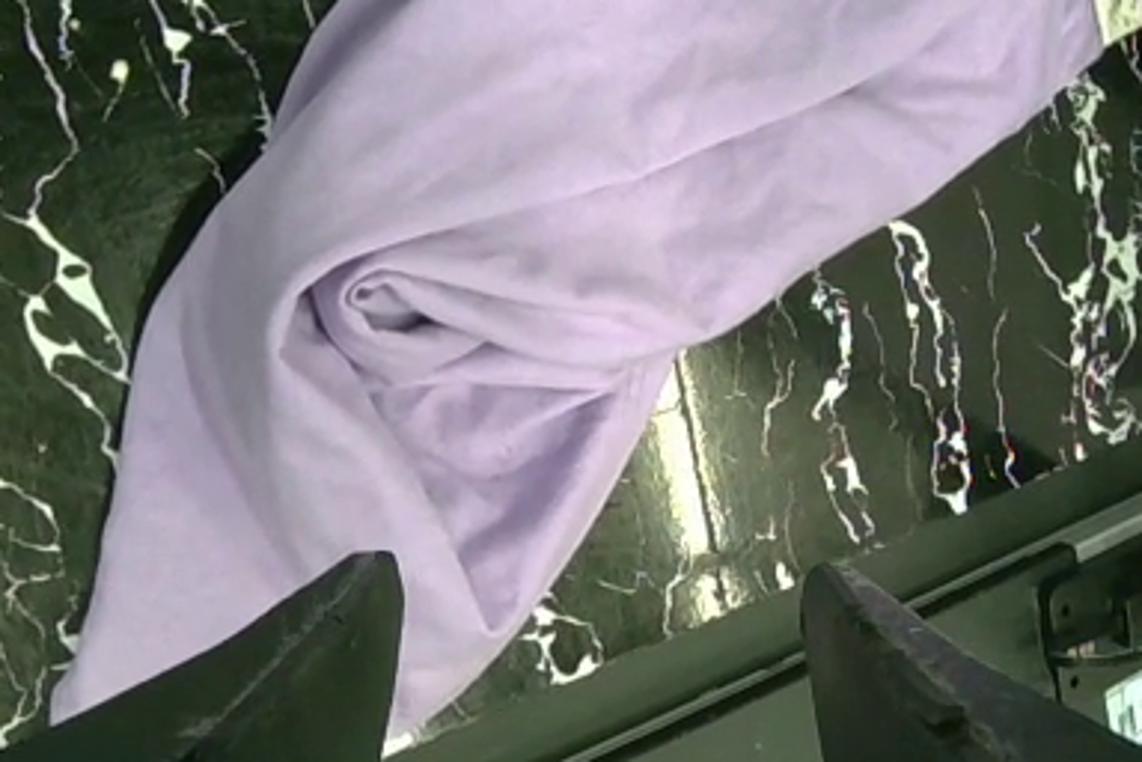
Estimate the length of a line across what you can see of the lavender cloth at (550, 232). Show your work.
Physical span: about 16.8 cm
Opposite edges: (331, 13), (674, 356)
Span in pixels = sqrt((674 - 331)^2 + (356 - 13)^2) = 485 px
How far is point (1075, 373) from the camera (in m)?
0.587
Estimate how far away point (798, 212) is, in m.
0.467
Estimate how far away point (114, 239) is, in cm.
37.4
